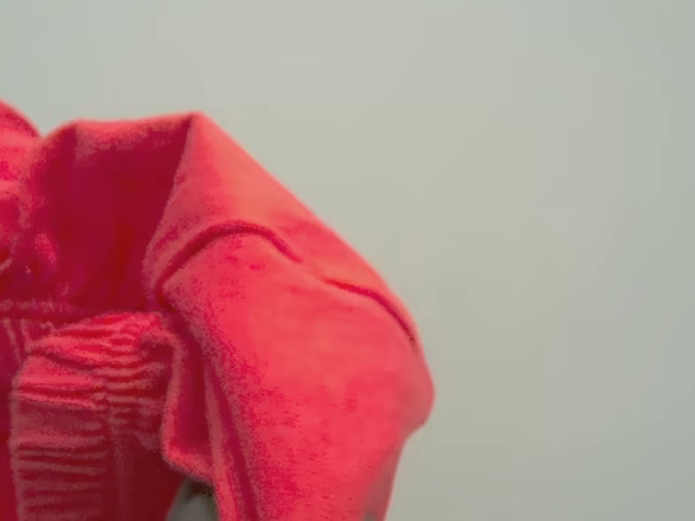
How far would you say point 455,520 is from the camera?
0.608 m

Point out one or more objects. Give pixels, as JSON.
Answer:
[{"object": "red garment", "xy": [135, 296]}]

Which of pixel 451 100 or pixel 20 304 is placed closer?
pixel 20 304

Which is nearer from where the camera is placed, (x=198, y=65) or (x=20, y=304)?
(x=20, y=304)

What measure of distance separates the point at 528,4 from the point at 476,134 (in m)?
0.097

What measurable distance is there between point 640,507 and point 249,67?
491mm

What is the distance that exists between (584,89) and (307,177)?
0.714ft

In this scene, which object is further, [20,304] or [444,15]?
[444,15]

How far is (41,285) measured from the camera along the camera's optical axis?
0.444ft

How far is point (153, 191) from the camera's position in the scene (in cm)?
12.9

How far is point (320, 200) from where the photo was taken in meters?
0.583

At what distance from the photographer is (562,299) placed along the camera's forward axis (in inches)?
22.77

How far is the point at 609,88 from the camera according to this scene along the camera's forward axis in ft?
1.810

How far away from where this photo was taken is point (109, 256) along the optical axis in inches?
5.30

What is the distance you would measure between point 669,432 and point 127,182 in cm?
56.7

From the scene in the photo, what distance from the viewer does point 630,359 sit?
0.579 meters

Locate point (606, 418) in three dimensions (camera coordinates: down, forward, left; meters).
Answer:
(0.132, 0.587, -0.212)

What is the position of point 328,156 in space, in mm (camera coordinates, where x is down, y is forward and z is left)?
(-85, 578, 17)
